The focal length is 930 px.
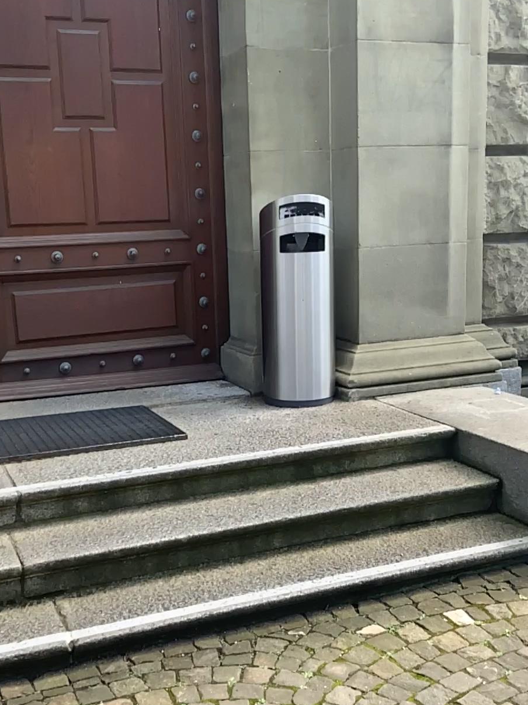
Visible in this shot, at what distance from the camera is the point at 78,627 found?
297 cm

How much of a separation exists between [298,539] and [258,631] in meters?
0.55

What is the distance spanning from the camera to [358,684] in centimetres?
275

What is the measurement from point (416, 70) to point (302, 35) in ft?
2.02

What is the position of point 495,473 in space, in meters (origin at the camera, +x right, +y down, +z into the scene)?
(1.01, 0.53, 4.07)

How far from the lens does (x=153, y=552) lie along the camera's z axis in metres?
3.47

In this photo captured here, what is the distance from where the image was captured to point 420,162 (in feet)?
16.3

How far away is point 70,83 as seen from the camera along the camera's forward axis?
4.90m

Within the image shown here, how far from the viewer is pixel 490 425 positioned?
13.4 feet

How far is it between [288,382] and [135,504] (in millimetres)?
1296

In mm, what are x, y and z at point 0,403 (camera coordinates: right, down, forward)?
(-1275, 248, 4525)

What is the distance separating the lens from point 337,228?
4.94 meters

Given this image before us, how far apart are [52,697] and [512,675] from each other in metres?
1.37

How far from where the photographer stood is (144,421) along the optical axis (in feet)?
14.0

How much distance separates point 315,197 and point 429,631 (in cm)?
252

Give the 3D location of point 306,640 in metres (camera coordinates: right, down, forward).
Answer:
(0.14, 0.94, 3.03)

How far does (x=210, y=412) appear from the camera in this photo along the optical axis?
4.42 metres
